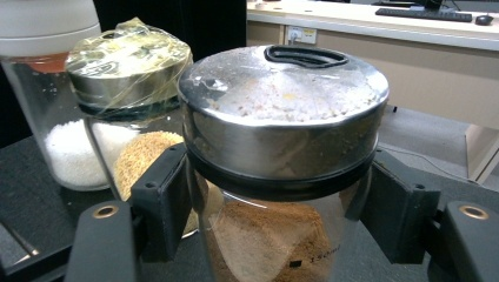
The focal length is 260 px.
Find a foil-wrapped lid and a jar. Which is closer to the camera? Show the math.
Foil-wrapped lid: at (127, 62), depth ≈ 10.5 cm
Jar: at (46, 25), depth ≈ 13.0 cm
Depths: 10.5 < 13.0
Closer: foil-wrapped lid
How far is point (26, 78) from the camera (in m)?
0.143
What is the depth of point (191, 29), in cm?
126.6
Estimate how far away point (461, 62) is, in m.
1.139
